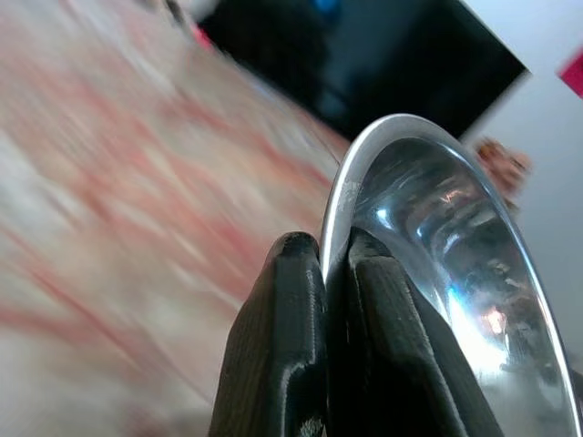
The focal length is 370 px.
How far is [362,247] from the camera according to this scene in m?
0.08

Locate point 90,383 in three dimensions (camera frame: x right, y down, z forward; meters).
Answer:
(-0.077, 0.062, 0.141)

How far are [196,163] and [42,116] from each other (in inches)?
4.68

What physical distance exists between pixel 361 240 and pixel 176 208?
0.20 meters

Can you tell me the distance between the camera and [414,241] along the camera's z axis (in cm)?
17.9

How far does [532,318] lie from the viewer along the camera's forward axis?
183 mm

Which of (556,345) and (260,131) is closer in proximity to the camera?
(556,345)

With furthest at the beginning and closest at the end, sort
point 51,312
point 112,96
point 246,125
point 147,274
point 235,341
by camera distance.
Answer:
point 246,125 > point 112,96 > point 147,274 > point 51,312 > point 235,341

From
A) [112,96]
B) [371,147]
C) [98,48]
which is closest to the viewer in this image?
[371,147]

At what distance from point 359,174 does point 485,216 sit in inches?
4.56

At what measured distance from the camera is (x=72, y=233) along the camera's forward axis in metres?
0.19

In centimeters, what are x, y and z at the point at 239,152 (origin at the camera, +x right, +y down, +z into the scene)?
(-6.0, -7.6, 41.5)

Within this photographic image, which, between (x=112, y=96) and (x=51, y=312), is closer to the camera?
(x=51, y=312)

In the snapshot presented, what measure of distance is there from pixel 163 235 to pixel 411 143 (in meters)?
0.16

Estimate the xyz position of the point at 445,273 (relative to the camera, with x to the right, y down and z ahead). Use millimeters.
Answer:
(79, 27, 188)

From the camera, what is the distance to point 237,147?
0.42 metres

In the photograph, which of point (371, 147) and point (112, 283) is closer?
point (371, 147)

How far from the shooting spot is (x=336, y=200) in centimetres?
9.0

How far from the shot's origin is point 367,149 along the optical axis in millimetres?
108

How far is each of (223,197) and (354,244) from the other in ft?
0.79

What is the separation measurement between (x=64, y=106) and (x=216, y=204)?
0.435 ft

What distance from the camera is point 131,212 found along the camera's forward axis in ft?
0.76

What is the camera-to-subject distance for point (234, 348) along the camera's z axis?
6.5 centimetres
